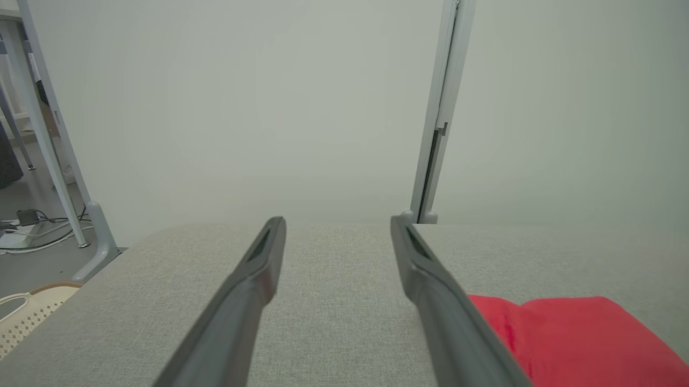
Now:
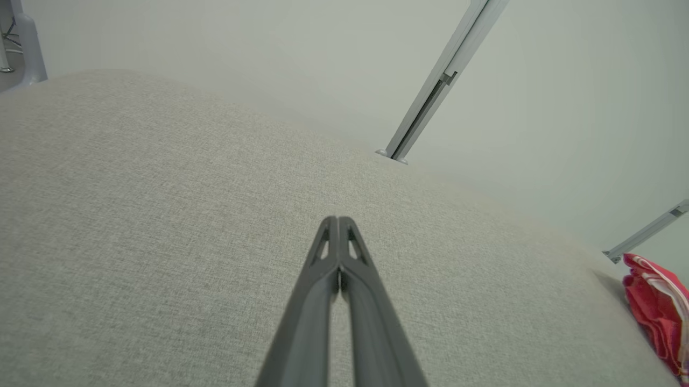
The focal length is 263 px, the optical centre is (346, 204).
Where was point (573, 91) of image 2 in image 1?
[568, 94]
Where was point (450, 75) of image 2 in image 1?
[442, 127]
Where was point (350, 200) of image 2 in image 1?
[381, 289]
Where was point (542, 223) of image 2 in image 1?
[600, 235]
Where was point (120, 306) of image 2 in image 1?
out of view
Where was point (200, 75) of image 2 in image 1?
[232, 203]
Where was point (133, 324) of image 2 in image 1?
out of view
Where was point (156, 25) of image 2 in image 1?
[190, 177]
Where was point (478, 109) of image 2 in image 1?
[482, 144]
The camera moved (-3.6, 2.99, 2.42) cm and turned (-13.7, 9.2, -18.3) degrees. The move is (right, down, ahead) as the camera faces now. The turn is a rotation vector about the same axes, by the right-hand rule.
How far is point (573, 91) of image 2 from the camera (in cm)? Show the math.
Same point in image 1: (568, 94)
Lens distortion: too large to triangulate
Depth ≈ 67.6 cm
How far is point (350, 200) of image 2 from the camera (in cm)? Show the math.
Same point in image 1: (381, 289)
Lens distortion: small
With the camera's turn undone = (381, 289) rotated by (13.7, -9.2, 18.3) degrees = (321, 224)
Shift in x = 321 − 350 = -29 px
Pixels from centre = 321 − 346 = -25 px
Depth = (focal length × move right − pixels from centre × move ahead) ÷ shift = (263 × (-3.6) − (-25) × 2.42) ÷ (-29) = (-946.8 − (-60.5)) ÷ (-29) = -886.3 ÷ (-29) = 30.6 cm
